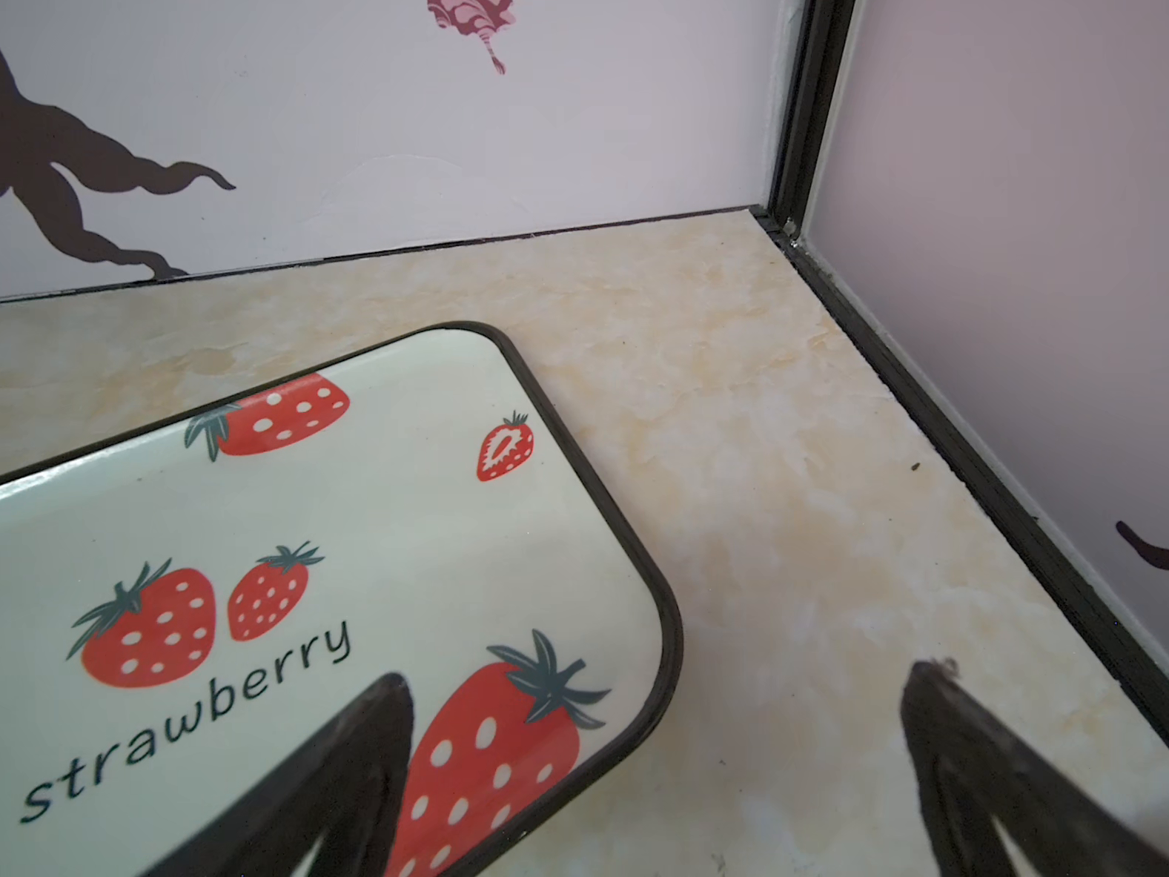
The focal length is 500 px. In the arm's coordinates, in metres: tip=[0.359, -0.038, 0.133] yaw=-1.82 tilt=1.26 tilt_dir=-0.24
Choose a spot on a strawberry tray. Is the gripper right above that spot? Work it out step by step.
Strawberry tray: at (322, 619)
Where the gripper would land: (650, 816)
Offset right in the picture: about -0.146 m
Offset up in the picture: about 0.065 m
Picture right, in the arm's axes = (cos(yaw), sin(yaw)) = (cos(-1.82), sin(-1.82)) = (-0.247, -0.969)
Picture up, in the arm's axes = (-sin(yaw), cos(yaw)) = (0.969, -0.247)
Move = offset right * picture right + offset up * picture up = -0.146 * (-0.247, -0.969) + 0.065 * (0.969, -0.247) = (0.099, 0.125) m
Goal = tip + move = (0.359, -0.038) + (0.099, 0.125) = (0.458, 0.087) m
Distance to move = sqrt(0.099^2 + 0.125^2) = 0.159 m
Lined up (within 0.02 m)? 0.159 >= 0.02, so no
